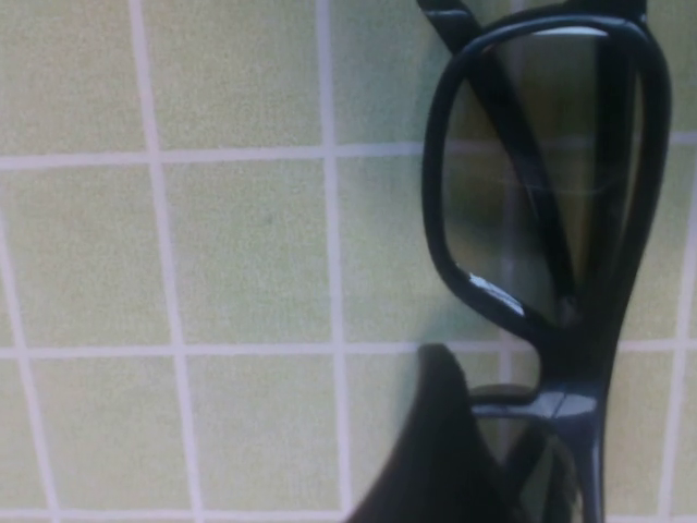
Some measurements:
estimated depth of the point at (518, 222) ... 16.0 centimetres
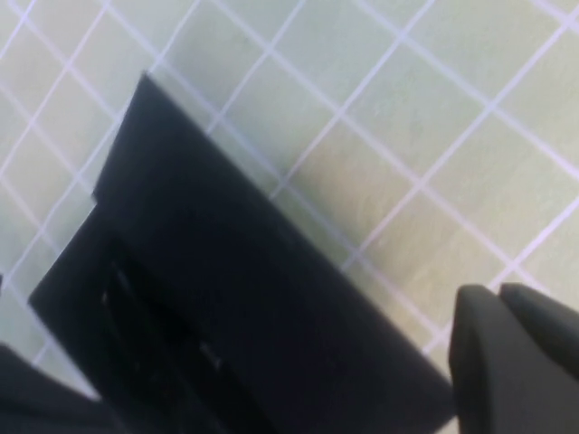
estimated depth of the point at (409, 129) ... 22.7 centimetres
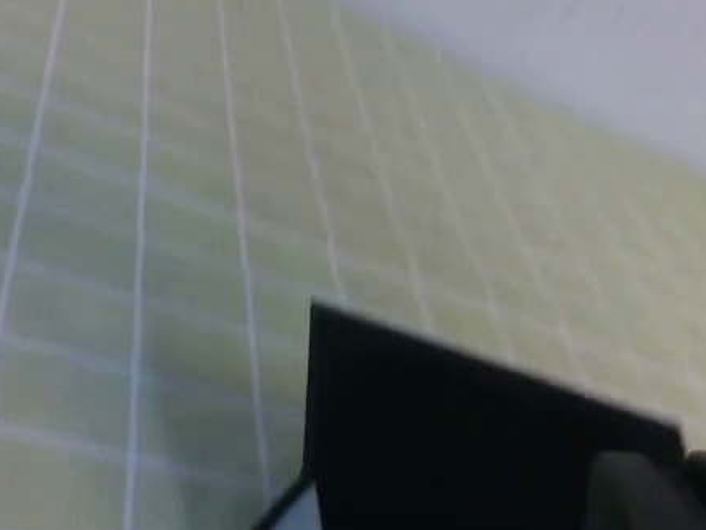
estimated depth of the point at (692, 165) ... 89.7 centimetres
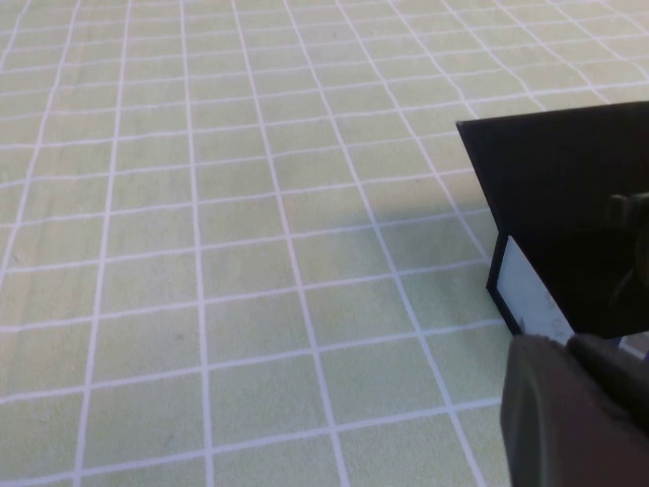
estimated depth of the point at (63, 446) ... 24.5 centimetres
